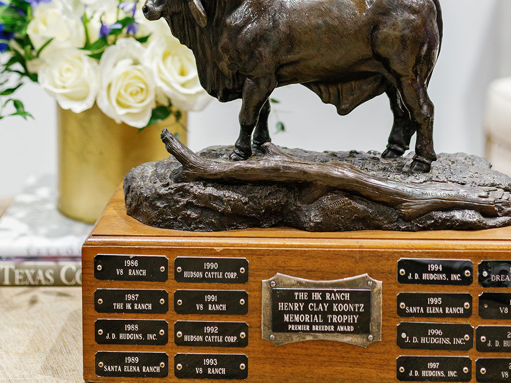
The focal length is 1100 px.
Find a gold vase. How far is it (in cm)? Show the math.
Pixel: (102, 157)
Endpoints: (59, 188), (185, 112)
Apparent span = sqrt((185 - 59)^2 + (188 - 112)^2) = 147 px
Real span ≈ 16.1 cm
Depth = focal length * real span / apparent span = 1100 * 16.1 / 147 = 120.5 cm
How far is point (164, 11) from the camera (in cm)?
94.8
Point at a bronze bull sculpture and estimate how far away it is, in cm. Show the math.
Pixel: (307, 43)
Endpoints: (146, 3), (429, 73)
Apparent span = sqrt((429 - 146)^2 + (73 - 3)^2) = 292 px
Real span ≈ 25.2 cm
Depth = focal length * real span / apparent span = 1100 * 25.2 / 292 = 94.9 cm
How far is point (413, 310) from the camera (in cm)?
90.7
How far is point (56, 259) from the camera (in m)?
1.14
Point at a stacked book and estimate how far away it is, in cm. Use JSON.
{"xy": [31, 242], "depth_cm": 113.9}
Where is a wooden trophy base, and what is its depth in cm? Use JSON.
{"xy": [318, 318], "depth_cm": 90.9}
